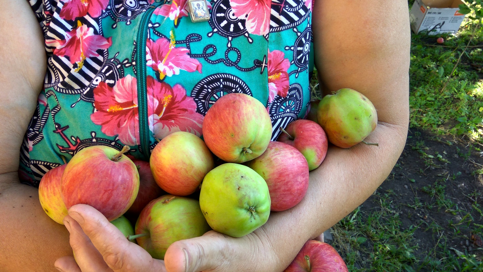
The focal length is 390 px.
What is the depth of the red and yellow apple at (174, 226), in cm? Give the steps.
Opposite edges: (136, 240), (199, 201)
Physical size ≈ 7.3 cm
Size in pixels = √((199 − 136)² + (240 − 201)²) = 74 px
Depth = focal length × physical size / size in pixels = 390 × 7.3 / 74 = 38.5 cm
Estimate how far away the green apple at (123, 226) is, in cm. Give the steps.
Opposite edges: (116, 218), (133, 234)
Physical size ≈ 2.4 cm
Size in pixels = √((133 − 116)² + (234 − 218)²) = 23 px
Depth = focal length × physical size / size in pixels = 390 × 2.4 / 23 = 40.7 cm
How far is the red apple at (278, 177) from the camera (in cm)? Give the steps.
Opposite edges: (268, 143), (299, 202)
Physical size ≈ 7.0 cm
Size in pixels = √((299 − 268)² + (202 − 143)²) = 67 px
Depth = focal length × physical size / size in pixels = 390 × 7.0 / 67 = 40.7 cm
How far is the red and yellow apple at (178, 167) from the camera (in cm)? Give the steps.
Opposite edges: (181, 131), (181, 196)
Physical size ≈ 6.6 cm
Size in pixels = 196 − 131 = 65 px
Depth = focal length × physical size / size in pixels = 390 × 6.6 / 65 = 39.6 cm
